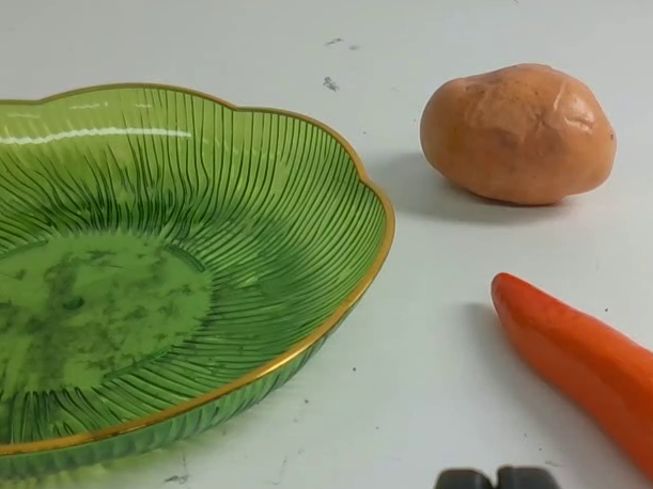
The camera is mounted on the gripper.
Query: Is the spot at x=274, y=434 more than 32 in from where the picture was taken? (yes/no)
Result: No
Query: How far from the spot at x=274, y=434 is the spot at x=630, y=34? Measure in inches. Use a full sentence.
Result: A string stretched from the spot at x=630, y=34 to the spot at x=274, y=434 would measure 17.5 in.
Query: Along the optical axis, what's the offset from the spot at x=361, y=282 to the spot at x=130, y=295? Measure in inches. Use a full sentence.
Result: The spot at x=130, y=295 is more remote from the camera than the spot at x=361, y=282 by 2.5 in.
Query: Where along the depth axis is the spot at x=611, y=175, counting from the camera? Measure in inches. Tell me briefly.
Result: The spot at x=611, y=175 sits 19.0 in from the camera.
